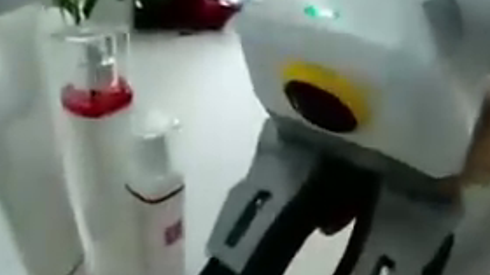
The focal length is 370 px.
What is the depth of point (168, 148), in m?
0.198
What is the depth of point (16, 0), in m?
2.460
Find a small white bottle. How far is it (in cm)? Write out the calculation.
Location: (156, 186)
Edge pixels: (132, 203), (184, 203)
Size in pixels = 184 − 132 = 52 px
Actual size ≈ 3.0 cm
Distance from the camera = focal length × actual size / size in pixels = 370 × 3.0 / 52 = 21.3 cm
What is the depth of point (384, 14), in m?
0.072
